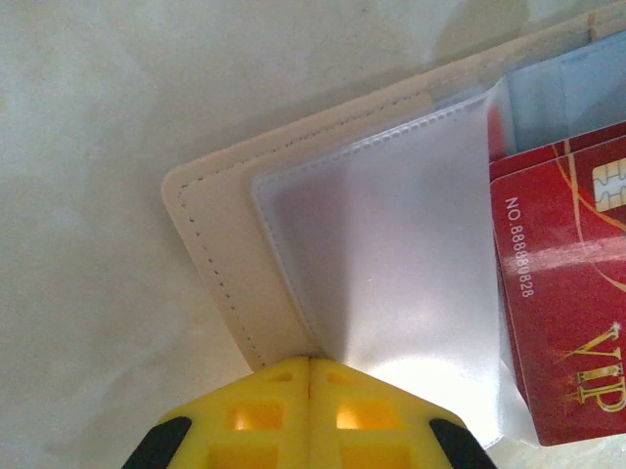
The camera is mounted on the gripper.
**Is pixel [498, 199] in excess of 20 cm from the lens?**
no

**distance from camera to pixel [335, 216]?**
around 8.2 cm

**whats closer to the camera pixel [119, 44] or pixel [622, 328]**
pixel [119, 44]

